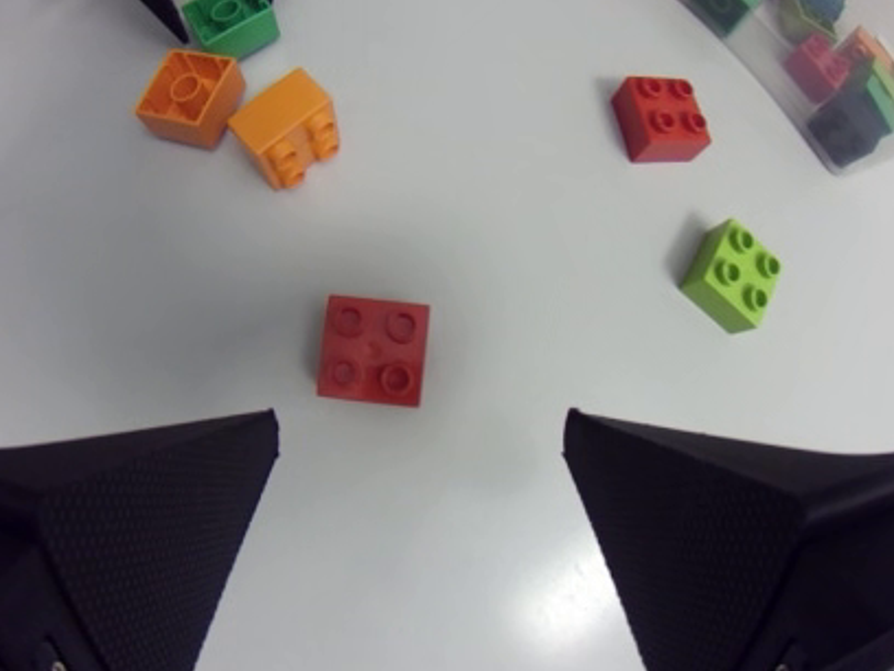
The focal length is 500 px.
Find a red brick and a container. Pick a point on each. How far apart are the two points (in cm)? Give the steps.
Red brick: pixel (375, 347), depth ≈ 14.9 cm
Container: pixel (798, 36), depth ≈ 16.2 cm
Difference in the image plane ≈ 23.5 cm
Depth difference = 16.2 − 14.9 = 1.3 cm
Total distance = √(difference in the image plane² + depth difference²) = √(23.5² + 1.3²) = 23.5 cm
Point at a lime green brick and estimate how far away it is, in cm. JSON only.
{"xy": [735, 275], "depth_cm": 16.0}
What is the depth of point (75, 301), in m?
0.164
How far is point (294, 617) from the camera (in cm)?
14.6
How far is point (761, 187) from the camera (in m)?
0.191
